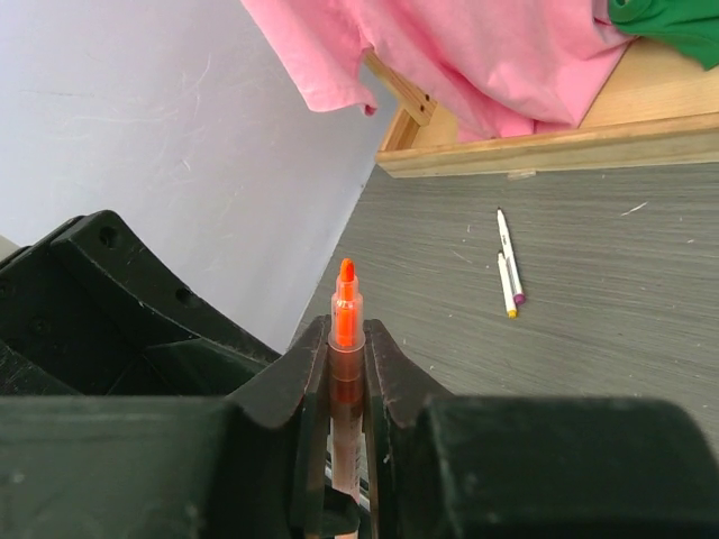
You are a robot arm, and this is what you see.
Q: From where this photo was taken, how far away is point (290, 282)? Use centimeters. Write numbers in words.
A: Seventy-seven centimetres.
Q: What's the range from the camera to point (393, 34)? Use centimeters. Write numbers in words.
A: Forty-one centimetres.
Q: In terms of distance from the camera, by what margin does point (429, 353) exceed point (30, 380)? Use centimeters. Write numbers in words.
A: Forty-one centimetres.
Q: Please report the distance between the lens and point (353, 366). Use centimeters. Write numbers in words.
A: Eleven centimetres.
Q: Camera distance of point (624, 106)? Use centimeters. Write numbers in words.
A: Forty-eight centimetres.
